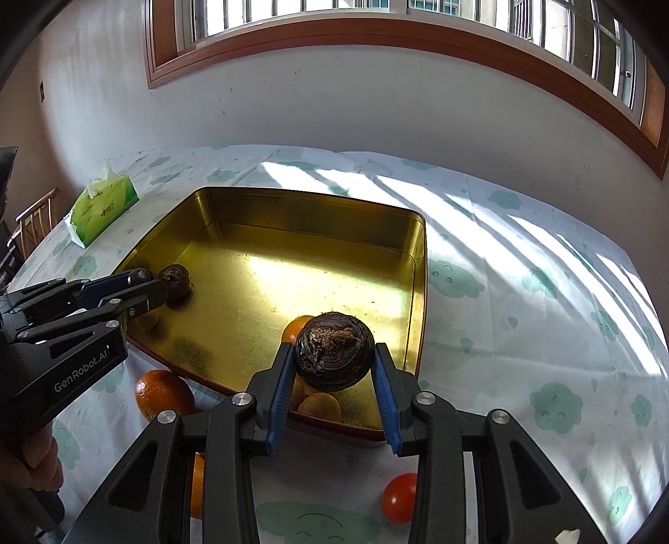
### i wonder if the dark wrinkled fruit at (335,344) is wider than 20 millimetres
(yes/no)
yes

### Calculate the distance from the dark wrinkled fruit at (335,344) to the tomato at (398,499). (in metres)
approx. 0.088 metres

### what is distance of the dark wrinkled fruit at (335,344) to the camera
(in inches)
approx. 4.2 inches

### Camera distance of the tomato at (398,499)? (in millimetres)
approx. 91 millimetres

